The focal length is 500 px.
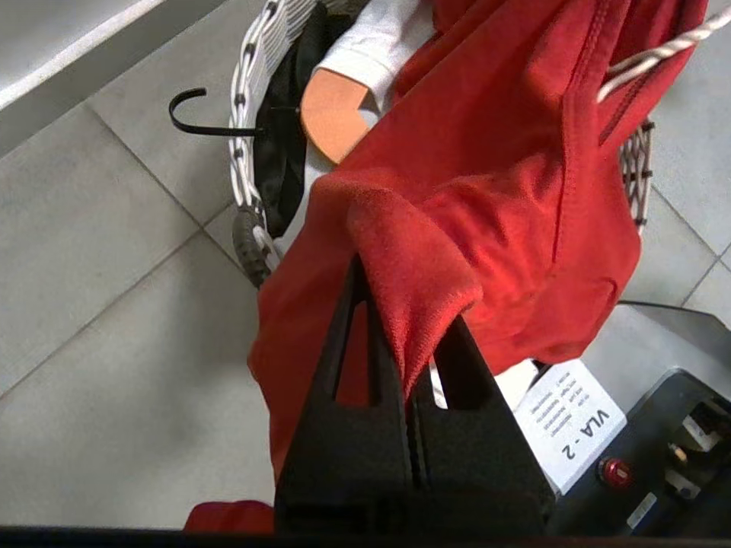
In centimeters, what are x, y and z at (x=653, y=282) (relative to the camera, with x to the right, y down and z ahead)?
(47.6, 1.4, 83.3)

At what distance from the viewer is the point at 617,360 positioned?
1.675 ft

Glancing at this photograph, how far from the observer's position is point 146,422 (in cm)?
63.1

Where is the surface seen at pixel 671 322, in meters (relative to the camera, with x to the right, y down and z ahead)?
(0.325, 0.051, 0.536)

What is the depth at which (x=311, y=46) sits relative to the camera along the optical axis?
45.3 centimetres

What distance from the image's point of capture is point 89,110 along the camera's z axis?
2.217 ft

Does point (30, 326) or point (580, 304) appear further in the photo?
point (30, 326)

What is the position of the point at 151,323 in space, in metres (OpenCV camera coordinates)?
(-0.288, 0.067, 0.652)

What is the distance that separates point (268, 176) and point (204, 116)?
349 millimetres

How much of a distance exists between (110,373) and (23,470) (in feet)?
0.497

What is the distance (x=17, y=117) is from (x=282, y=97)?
1.306ft

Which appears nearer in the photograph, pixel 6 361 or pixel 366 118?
pixel 366 118

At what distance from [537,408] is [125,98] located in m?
0.668

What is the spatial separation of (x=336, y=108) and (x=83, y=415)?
20.04 inches

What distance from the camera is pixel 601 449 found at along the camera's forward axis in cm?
49.2

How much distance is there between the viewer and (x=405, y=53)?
0.408 metres

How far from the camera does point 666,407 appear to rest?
518 mm

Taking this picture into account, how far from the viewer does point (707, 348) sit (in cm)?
54.1

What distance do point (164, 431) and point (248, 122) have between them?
43.6 centimetres

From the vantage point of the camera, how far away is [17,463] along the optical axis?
1.925ft
